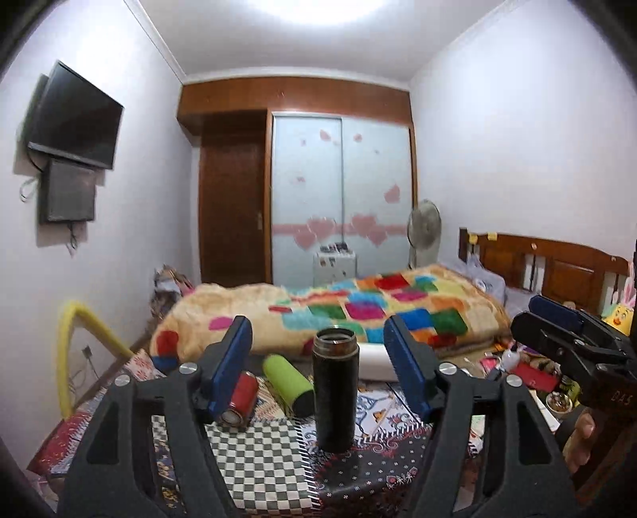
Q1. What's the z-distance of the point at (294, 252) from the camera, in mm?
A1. I'd say 2368 mm.

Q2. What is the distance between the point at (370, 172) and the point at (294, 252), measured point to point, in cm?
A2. I'd say 111.2 cm.

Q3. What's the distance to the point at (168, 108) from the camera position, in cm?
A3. 172.4 cm, roughly.

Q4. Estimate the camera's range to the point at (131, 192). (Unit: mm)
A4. 1387 mm, roughly.

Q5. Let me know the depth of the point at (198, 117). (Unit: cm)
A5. Around 206.1 cm.

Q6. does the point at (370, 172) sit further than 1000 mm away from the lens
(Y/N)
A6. Y.

